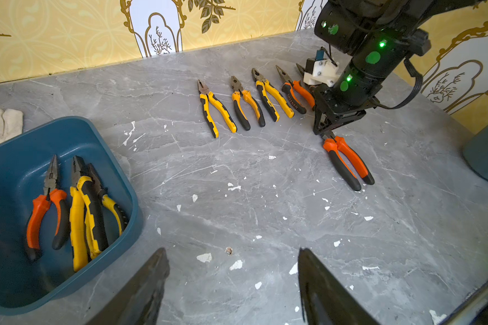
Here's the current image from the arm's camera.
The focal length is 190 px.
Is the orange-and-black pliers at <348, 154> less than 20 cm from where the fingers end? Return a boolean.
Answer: False
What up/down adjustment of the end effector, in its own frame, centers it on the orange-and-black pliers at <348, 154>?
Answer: 8.2 cm down
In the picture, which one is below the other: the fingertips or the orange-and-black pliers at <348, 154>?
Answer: The fingertips
